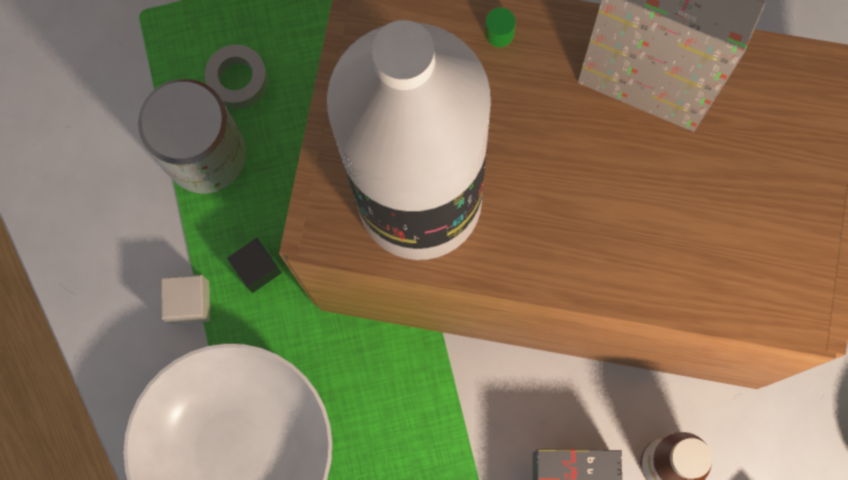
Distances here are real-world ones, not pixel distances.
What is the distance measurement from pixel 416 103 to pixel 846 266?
406 millimetres

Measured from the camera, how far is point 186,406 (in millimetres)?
1144

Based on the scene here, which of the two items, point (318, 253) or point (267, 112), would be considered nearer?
point (318, 253)

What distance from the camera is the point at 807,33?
121.1 centimetres

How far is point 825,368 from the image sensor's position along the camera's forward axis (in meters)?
1.15

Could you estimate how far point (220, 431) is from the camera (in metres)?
1.15

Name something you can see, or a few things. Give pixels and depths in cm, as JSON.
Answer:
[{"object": "box", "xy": [668, 53], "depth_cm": 83.0}, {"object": "bottle", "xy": [412, 136], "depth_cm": 67.8}]

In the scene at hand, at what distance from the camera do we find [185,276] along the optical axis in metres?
1.14

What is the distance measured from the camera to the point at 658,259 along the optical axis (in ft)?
3.04

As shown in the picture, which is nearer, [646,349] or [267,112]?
[646,349]

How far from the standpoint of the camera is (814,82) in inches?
37.40

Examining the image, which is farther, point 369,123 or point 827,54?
point 827,54

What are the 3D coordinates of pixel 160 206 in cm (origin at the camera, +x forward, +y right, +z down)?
(119.3, -23.7, -3.0)

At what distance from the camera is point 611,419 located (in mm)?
1146

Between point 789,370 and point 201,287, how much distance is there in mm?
491

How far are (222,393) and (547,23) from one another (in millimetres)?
435

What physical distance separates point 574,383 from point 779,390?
0.581ft

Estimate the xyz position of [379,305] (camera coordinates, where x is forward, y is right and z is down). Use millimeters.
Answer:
(1069, -36, 53)
